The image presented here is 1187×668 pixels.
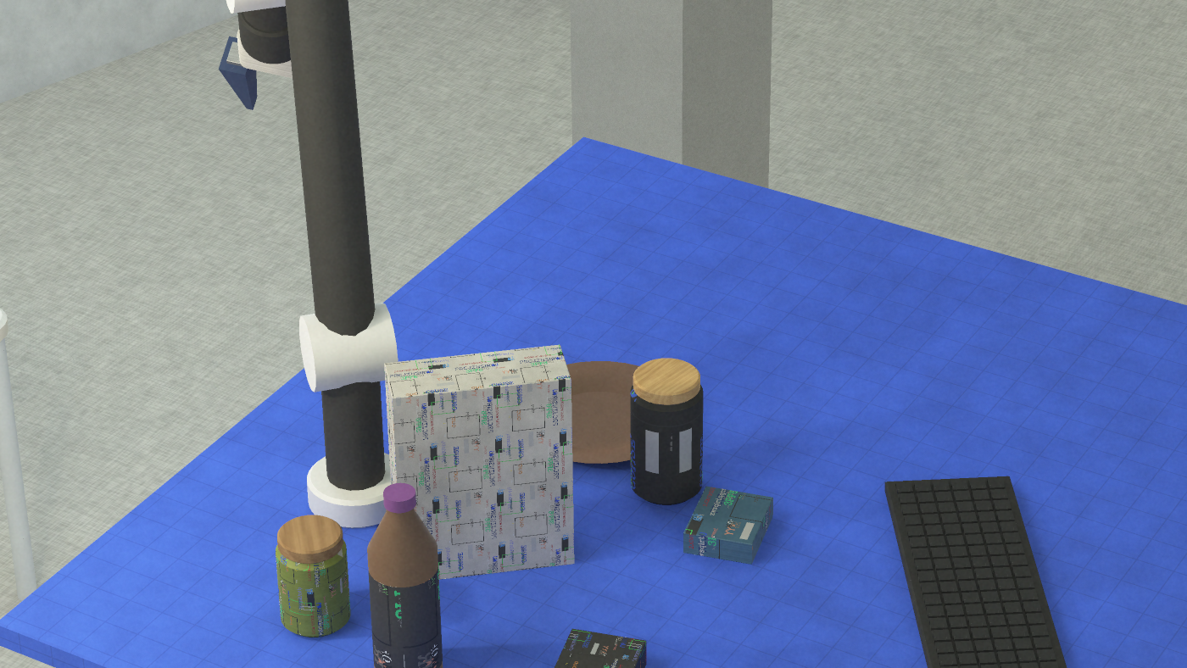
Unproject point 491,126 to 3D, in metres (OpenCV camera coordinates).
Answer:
(-0.181, -0.367, 5.699)

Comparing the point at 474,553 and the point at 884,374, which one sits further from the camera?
the point at 884,374

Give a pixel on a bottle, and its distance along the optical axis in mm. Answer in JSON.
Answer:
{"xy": [404, 586], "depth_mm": 2993}

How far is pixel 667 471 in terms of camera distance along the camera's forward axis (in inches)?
129.41

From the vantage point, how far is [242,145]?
5651mm

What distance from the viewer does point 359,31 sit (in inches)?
236.77

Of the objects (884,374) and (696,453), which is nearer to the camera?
(696,453)

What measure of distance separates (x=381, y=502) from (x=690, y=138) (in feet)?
4.665

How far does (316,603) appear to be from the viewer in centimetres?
310.7

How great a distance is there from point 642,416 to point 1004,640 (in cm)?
43.8

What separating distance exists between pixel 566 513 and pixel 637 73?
1.452 metres

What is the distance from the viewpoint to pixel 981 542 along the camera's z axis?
322.7 centimetres

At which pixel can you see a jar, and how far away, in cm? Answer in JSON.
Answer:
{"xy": [666, 431], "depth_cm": 326.0}

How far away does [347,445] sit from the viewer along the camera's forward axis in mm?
3254

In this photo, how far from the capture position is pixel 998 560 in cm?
320.2

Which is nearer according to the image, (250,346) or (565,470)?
(565,470)

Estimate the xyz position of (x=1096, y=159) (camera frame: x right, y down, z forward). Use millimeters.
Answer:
(872, -302, 5577)

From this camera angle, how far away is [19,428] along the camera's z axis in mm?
4911

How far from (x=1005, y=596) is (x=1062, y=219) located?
2.329 metres
